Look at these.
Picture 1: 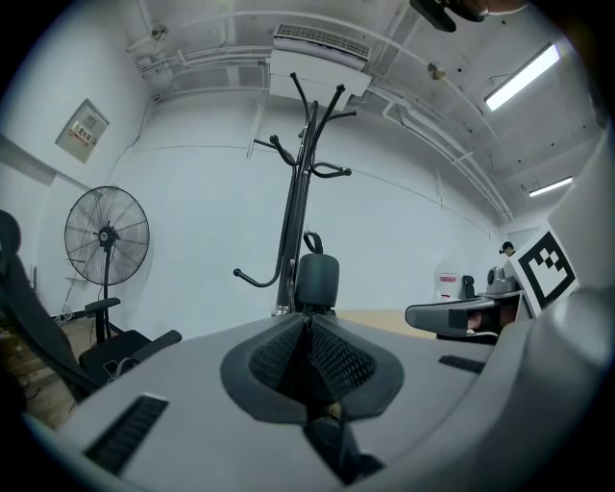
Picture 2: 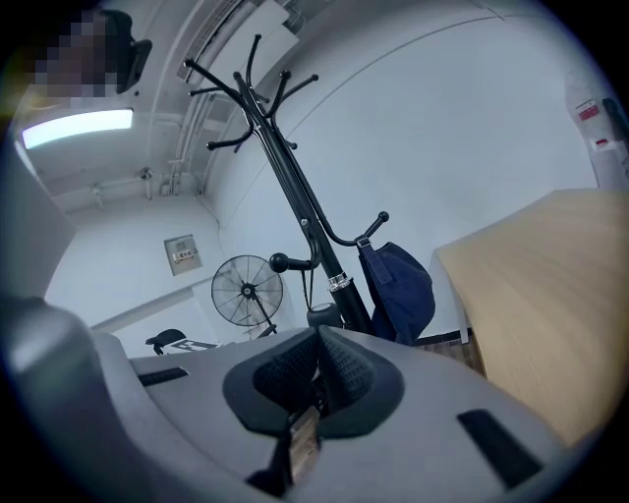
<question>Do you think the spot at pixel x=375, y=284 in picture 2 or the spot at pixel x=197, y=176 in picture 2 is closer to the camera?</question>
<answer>the spot at pixel x=375, y=284 in picture 2</answer>
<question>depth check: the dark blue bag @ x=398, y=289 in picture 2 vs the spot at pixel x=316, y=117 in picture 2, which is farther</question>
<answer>the spot at pixel x=316, y=117 in picture 2</answer>
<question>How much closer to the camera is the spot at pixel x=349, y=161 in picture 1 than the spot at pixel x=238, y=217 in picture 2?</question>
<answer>1.2 feet</answer>
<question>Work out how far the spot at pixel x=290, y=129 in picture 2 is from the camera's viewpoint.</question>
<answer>approximately 4.0 feet</answer>
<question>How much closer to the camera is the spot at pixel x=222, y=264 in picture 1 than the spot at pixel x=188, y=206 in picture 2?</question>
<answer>3.3 feet</answer>
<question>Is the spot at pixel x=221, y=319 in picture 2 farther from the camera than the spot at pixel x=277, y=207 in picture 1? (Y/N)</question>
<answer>Y</answer>
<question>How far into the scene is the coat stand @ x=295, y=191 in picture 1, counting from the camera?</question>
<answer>approximately 1.3 feet</answer>
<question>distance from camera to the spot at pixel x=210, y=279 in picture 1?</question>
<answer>approximately 3.5 feet</answer>
